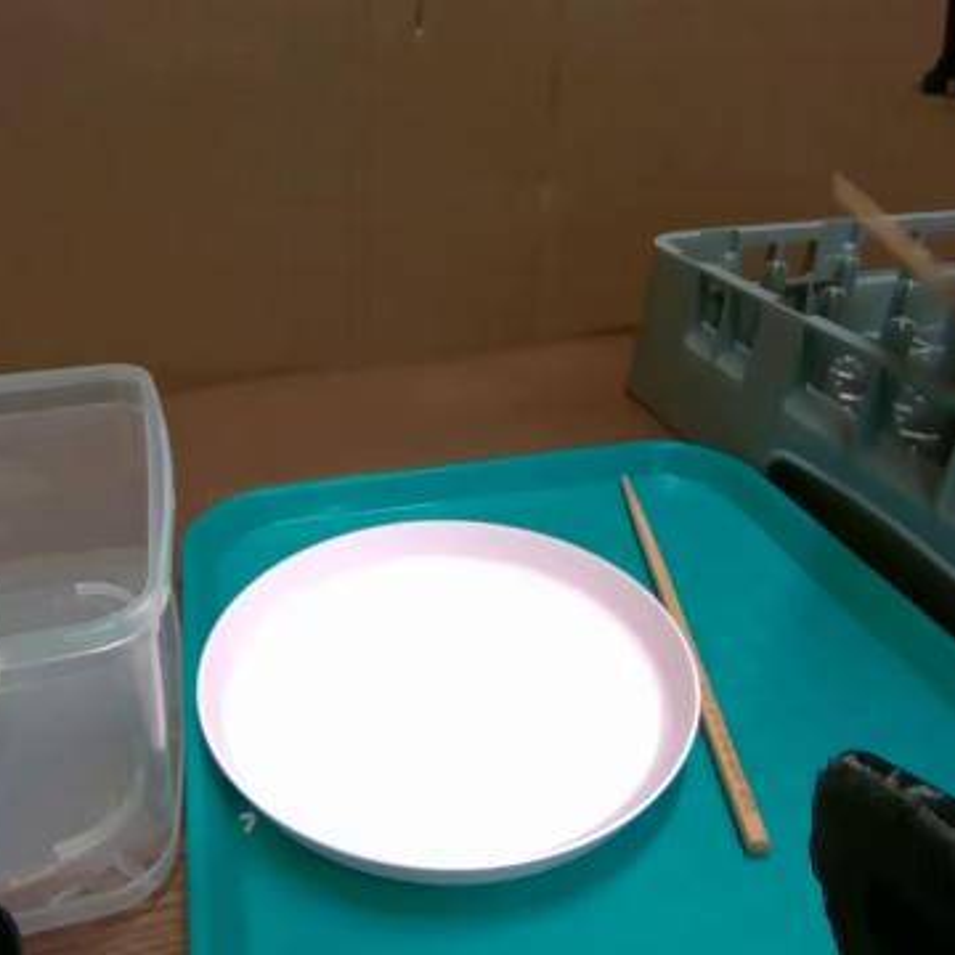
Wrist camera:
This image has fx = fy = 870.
Question: If something struck the rack at x=828, y=346 on its left as seen in the photo, would the rack at x=828, y=346 move toward the edge or the middle of the frame?
Answer: the edge

Question: If the image were cropped to keep only x < width / 2, would the part of the rack at x=828, y=346 be cut out?
Answer: yes

